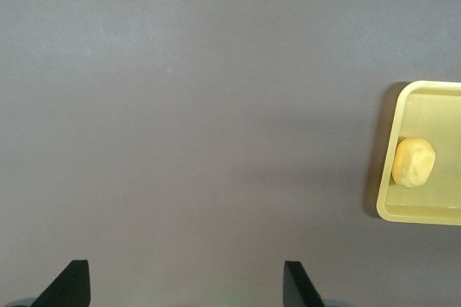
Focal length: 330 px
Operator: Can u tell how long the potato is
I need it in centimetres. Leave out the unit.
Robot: 9
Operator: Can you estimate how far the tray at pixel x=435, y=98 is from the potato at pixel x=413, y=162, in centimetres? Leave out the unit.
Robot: 12
